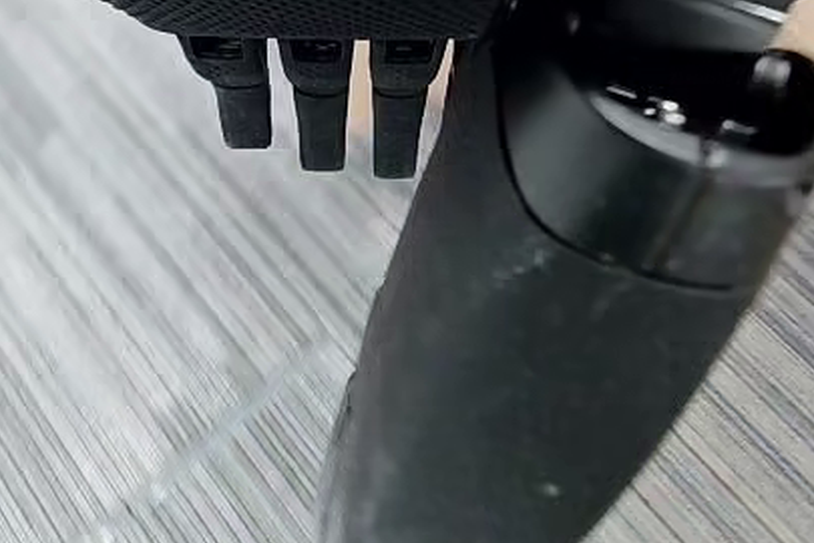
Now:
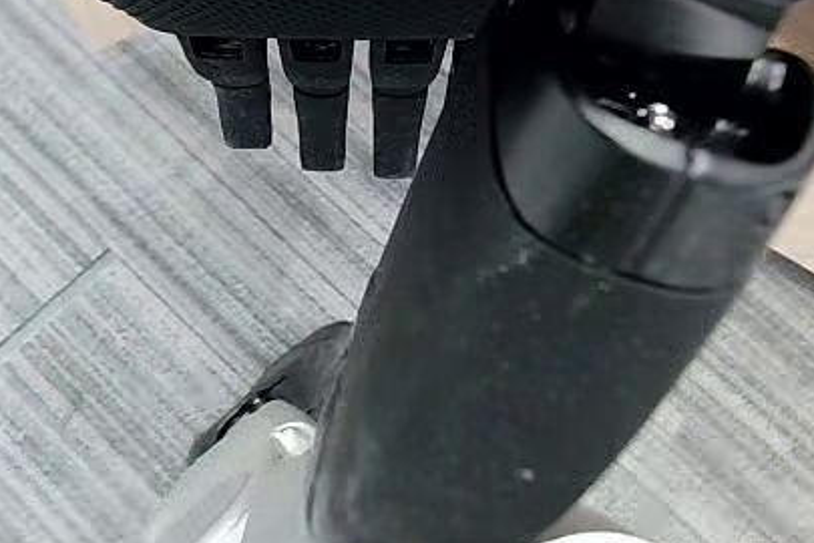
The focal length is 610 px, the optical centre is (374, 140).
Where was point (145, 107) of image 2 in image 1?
[361, 190]
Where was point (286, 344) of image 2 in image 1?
hidden
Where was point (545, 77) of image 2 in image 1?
on the gripper
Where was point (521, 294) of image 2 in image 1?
on the gripper
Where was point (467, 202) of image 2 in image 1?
on the gripper
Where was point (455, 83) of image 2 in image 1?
on the gripper
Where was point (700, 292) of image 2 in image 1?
on the gripper
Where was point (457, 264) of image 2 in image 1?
on the gripper
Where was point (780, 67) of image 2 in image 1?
on the gripper
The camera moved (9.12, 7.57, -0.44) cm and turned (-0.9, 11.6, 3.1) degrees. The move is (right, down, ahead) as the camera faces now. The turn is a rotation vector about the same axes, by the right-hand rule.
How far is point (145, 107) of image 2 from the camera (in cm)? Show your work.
In image 1: (361, 190)
Lens distortion: small
Corrected for the turn = (361, 190) rotated by (0.9, -11.6, -3.1) degrees = (238, 186)
Parallax in x = 238 − 145 = 93 px
Pixels from centre = 238 − 374 = -136 px
Depth = (focal length × move right − pixels from centre × move ahead) ÷ parallax = (610 × 9.12 − (-136) × (-0.44)) ÷ 93 = (5563.2 − 59.84) ÷ 93 = 5503.36 ÷ 93 = 59.2 cm
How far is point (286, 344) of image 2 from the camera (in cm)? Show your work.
In image 1: hidden, so can't triangulate
Estimated depth ≈ 55.1 cm
